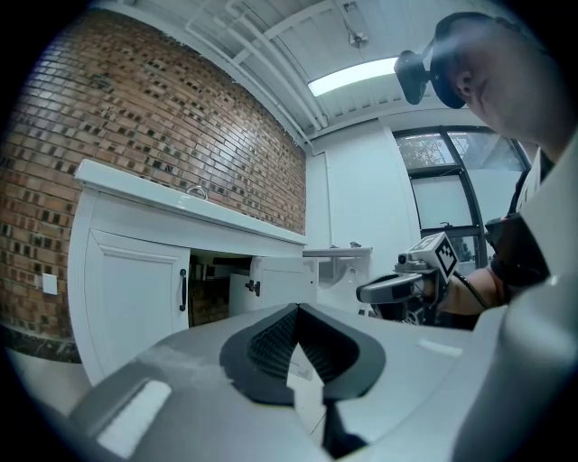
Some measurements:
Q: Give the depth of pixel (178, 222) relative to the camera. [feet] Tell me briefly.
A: In camera coordinates, pixel (178, 222) has a depth of 1.1 ft.
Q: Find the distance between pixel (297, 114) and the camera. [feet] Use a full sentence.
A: The distance between the camera and pixel (297, 114) comes out to 5.7 ft.
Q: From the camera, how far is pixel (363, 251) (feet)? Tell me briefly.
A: The depth of pixel (363, 251) is 3.0 ft.
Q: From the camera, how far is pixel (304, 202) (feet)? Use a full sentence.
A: Seen from the camera, pixel (304, 202) lies at a depth of 6.1 ft.
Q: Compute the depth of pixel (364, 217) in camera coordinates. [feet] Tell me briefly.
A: The camera depth at pixel (364, 217) is 4.7 ft.
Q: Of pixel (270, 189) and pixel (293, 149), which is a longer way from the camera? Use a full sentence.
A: In this photo, of pixel (270, 189) and pixel (293, 149), the more distant one is pixel (293, 149).
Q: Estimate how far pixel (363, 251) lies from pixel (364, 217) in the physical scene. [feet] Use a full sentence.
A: Pixel (363, 251) lies at a distance from pixel (364, 217) of about 2.1 ft.
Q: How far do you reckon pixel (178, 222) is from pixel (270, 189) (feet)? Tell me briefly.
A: Going straight from pixel (178, 222) to pixel (270, 189) covers 3.6 ft.
